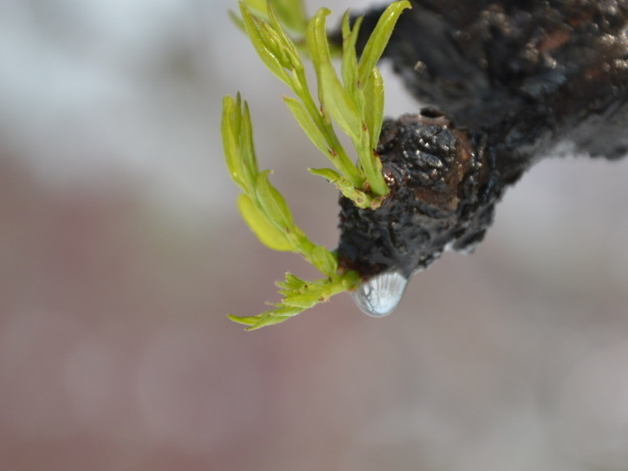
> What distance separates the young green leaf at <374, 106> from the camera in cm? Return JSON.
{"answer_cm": 9.6}
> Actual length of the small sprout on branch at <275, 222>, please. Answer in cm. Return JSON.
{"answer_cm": 2.1}
